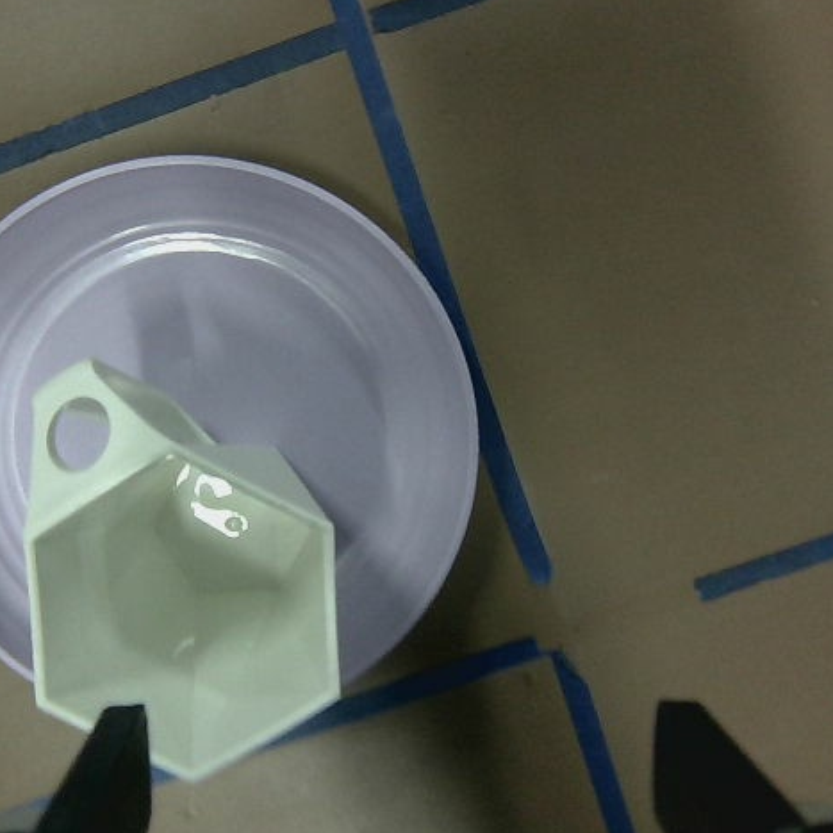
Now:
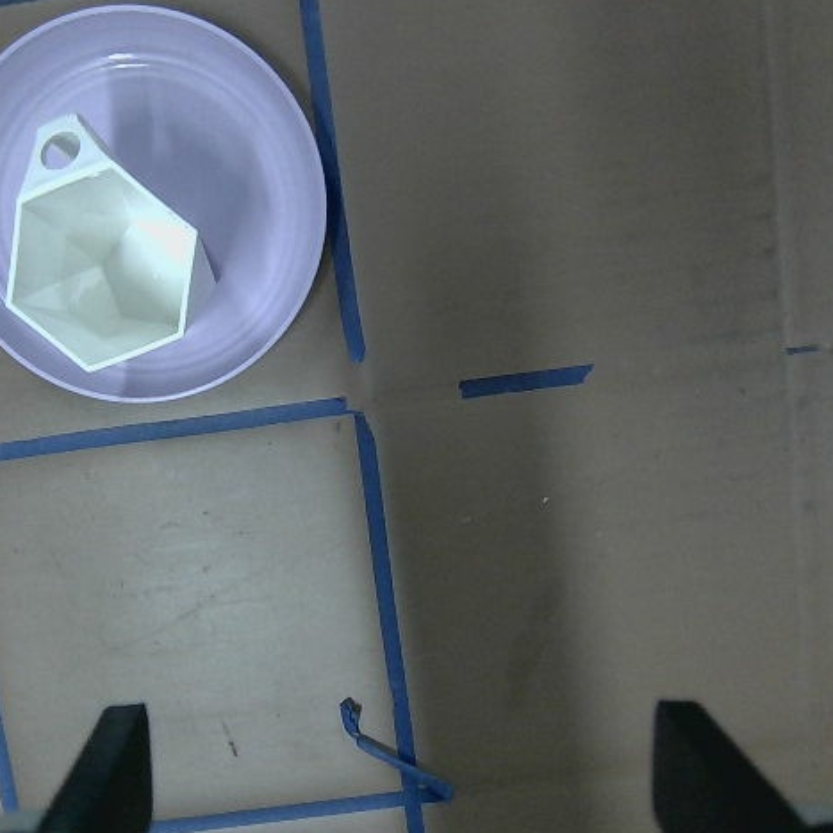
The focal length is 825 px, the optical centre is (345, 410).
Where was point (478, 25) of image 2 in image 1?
[625, 77]
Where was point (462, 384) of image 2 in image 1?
[700, 582]
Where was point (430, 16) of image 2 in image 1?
[554, 79]
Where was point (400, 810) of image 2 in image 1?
out of view
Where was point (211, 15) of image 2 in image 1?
[240, 143]
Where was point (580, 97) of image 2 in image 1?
[790, 146]
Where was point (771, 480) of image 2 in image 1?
out of view
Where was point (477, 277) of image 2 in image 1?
[691, 429]
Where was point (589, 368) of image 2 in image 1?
out of view
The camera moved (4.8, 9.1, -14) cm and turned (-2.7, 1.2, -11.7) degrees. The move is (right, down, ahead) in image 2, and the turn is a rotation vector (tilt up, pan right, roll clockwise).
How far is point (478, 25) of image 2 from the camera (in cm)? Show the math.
In image 1: (625, 77)
Lens distortion: small
With the camera's turn undone = (625, 77) rotated by (2.7, -1.2, 11.7) degrees = (677, 97)
Shift in x = 677 - 478 = 199 px
Pixels from centre = 677 - 345 = 332 px
Depth = (focal length · move right - pixels from centre · move ahead) / shift = (825 · 4.8 - 332 · (-14)) / 199 = (3960 - (-4648)) / 199 = 8608 / 199 = 43.3 cm
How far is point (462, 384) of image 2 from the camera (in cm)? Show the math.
In image 1: (700, 582)
Lens distortion: small
With the camera's turn undone = (700, 582) rotated by (2.7, -1.2, 11.7) degrees = (639, 606)
Shift in y = 606 - 384 = 222 px
Pixels from centre = 606 - 410 = 196 px
Depth = (focal length · move down - pixels from centre · move ahead) / shift = (825 · 9.1 - 196 · (-14)) / 222 = (7507.5 - (-2744)) / 222 = 10251.5 / 222 = 46.2 cm
